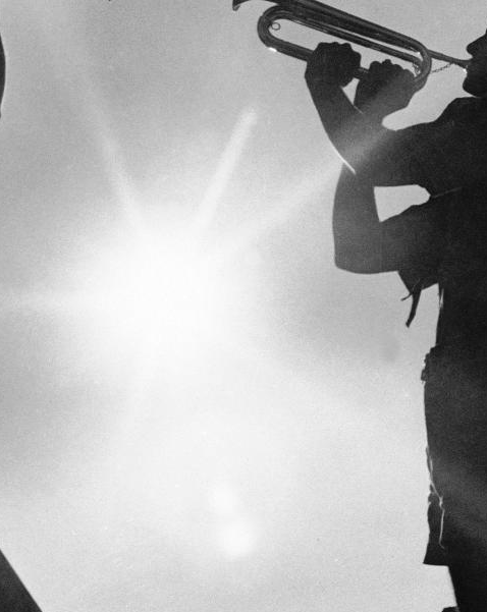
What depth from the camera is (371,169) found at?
147 inches

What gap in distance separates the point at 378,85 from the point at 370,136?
1.06ft

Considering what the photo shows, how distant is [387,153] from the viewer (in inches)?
146

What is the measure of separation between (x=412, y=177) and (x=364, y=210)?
0.18 m

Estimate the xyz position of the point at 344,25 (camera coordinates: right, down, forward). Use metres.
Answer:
(0.48, -1.33, 5.62)

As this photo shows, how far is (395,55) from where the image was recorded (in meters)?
5.34

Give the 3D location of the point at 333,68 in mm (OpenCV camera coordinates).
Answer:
(304, -805, 3998)

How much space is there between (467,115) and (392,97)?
363 millimetres

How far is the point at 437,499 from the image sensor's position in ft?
11.1

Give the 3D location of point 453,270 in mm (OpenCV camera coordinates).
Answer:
(635, -105, 3528)

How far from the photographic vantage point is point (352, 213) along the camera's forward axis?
3719mm

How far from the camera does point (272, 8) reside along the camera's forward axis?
5612mm

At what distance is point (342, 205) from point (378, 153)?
0.20 metres

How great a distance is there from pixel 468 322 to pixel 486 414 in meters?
0.30

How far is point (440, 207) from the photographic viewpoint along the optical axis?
368 centimetres

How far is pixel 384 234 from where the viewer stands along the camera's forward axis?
12.2 feet

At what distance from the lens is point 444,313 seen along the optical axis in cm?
352
